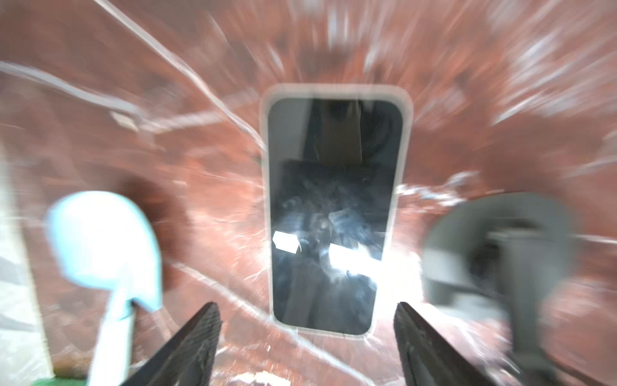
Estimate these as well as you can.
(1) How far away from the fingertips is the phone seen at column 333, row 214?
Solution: Something like 56 millimeters.
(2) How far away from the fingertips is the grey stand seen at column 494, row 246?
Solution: Something like 115 millimeters.
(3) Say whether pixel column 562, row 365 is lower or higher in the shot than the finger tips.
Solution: Pixel column 562, row 365 is lower in the shot.
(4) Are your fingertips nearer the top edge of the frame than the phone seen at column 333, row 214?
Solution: No.
